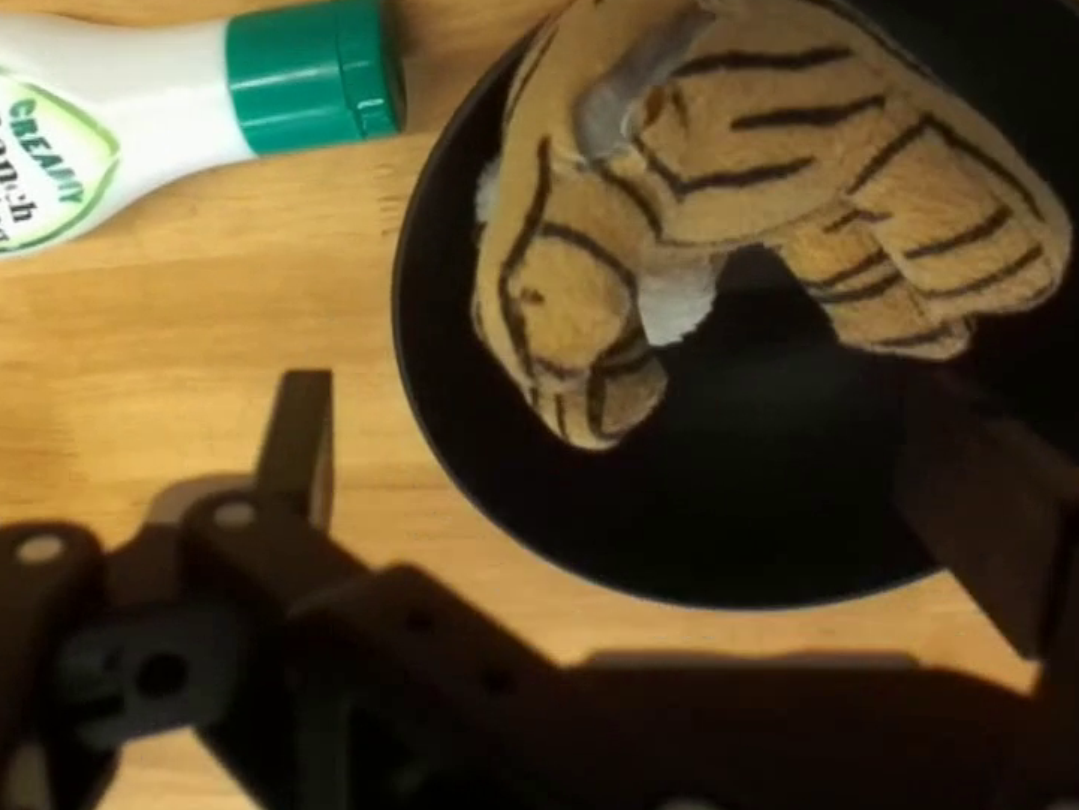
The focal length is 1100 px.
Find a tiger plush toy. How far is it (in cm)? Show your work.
Position in the image: (726, 122)
Opposite edges: (514, 380), (894, 45)
Apparent span = sqrt((894 - 514)^2 + (380 - 45)^2) = 507 px
Physical span: about 8.6 cm
Distance from the camera = focal length * physical span / apparent span = 1100 * 8.6 / 507 = 18.7 cm
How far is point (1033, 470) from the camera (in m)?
0.129
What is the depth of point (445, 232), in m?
0.246
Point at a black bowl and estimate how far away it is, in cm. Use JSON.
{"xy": [726, 515], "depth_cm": 28.6}
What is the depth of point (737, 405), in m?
0.305
